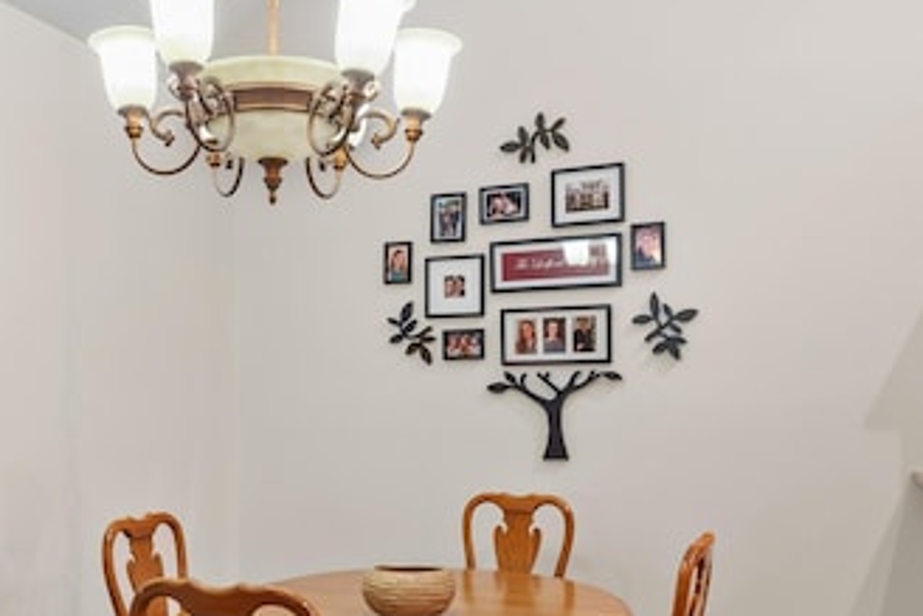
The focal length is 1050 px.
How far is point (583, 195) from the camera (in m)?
3.900
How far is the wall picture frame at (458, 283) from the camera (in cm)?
413.7
